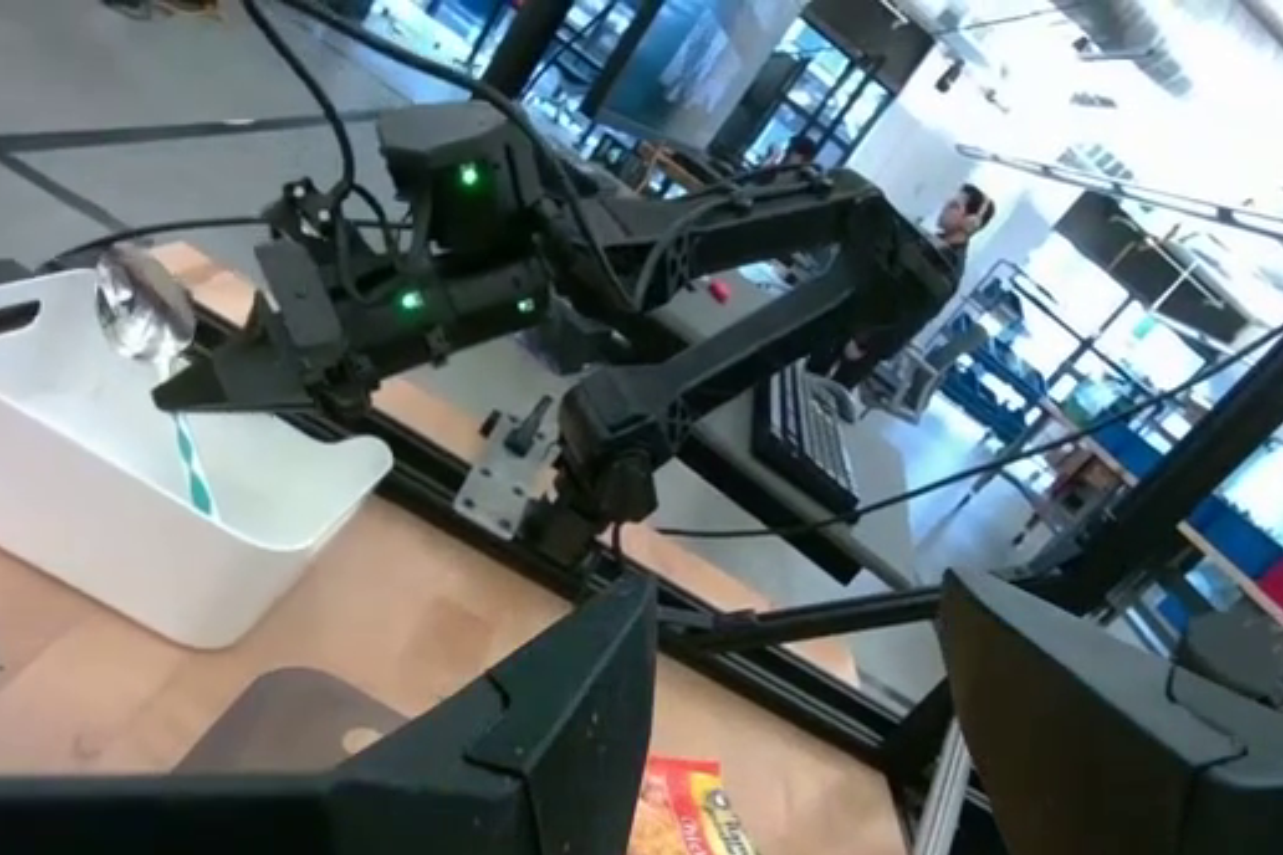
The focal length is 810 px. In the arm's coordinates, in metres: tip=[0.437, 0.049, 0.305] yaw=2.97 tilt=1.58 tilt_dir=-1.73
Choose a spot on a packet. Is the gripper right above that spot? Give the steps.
Packet: pixel (699, 833)
Going straight down, the gripper lands: below the image
Offset right in the image ≈ 0.153 m
Offset up in the image ≈ 0.269 m
Image right, in the arm's axes = (cos(yaw), sin(yaw)) = (cos(2.97), sin(2.97)) = (-0.985, 0.171)
Image up, in the arm's axes = (-sin(yaw), cos(yaw)) = (-0.171, -0.985)
Move = offset right × image right + offset up × image up = 0.153 × (-0.985, 0.171) + 0.269 × (-0.171, -0.985) = (-0.197, -0.239) m
New position = tip + move = (0.437, 0.049) + (-0.197, -0.239) = (0.240, -0.190) m
Length of the move = √((-0.197)² + (-0.239)²) = 0.310 m
Lined up (within 0.02 m)? 0.310 ≥ 0.02, so no
